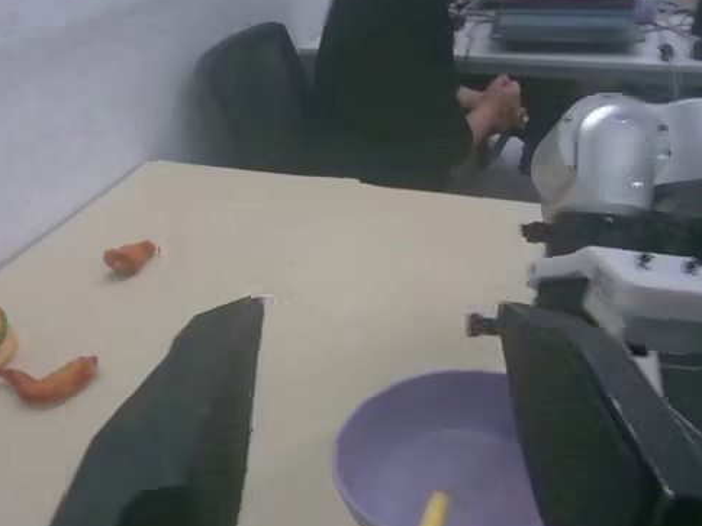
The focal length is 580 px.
- Which of these is closer to the viewer: the person located at (402, 49) or the spot at (351, 499)? Answer in a sentence.
- The spot at (351, 499) is nearer.
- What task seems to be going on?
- A robot seems to be picking up food-like items from a table and putting them in a container.
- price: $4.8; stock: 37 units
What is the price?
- The price is $4.8.
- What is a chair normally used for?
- A chair is normally used for sitting on.
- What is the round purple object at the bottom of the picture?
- It is a purple bowl.
